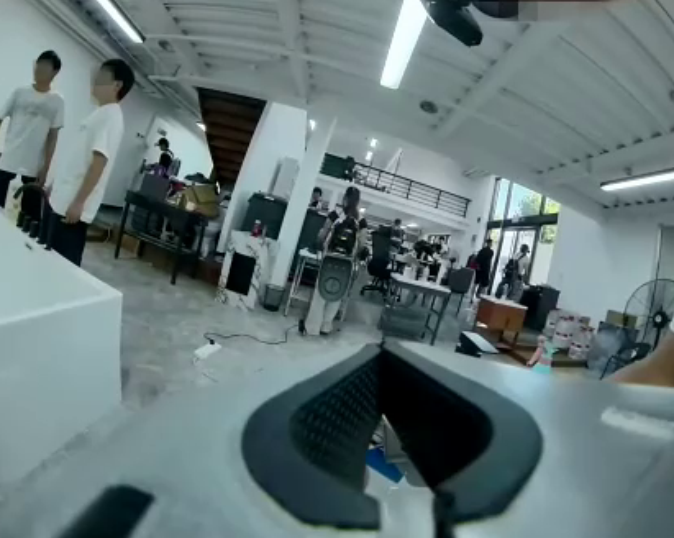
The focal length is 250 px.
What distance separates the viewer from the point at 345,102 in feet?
9.53

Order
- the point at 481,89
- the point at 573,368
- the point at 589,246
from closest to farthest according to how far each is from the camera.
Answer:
the point at 481,89, the point at 573,368, the point at 589,246

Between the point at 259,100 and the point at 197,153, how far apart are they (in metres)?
2.48

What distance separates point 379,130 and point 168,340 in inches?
129.87

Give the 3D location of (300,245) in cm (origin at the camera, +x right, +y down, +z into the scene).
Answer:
(-49.5, -31.8, 337.8)

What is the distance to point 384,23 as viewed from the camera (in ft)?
4.79

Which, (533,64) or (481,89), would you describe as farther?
(481,89)

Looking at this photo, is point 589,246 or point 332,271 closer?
point 332,271

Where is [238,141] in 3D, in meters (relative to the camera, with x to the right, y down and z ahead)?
(-1.841, -2.226, 4.005)

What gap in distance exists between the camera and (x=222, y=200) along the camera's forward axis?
396.8 centimetres

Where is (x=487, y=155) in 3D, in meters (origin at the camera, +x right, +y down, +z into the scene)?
(2.227, -1.653, 2.985)

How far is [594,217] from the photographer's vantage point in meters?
2.91

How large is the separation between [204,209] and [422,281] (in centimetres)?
303.3

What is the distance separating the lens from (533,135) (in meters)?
2.17

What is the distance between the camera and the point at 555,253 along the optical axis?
383.2 cm

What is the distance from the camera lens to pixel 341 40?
1.81 m

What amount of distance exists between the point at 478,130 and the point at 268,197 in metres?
2.97

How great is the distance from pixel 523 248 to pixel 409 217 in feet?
7.74

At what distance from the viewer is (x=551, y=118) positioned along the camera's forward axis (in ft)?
5.73

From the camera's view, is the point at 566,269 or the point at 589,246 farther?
the point at 566,269

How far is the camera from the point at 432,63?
5.753 feet

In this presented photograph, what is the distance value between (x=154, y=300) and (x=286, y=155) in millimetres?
3320

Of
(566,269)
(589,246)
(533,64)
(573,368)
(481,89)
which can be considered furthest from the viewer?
(566,269)
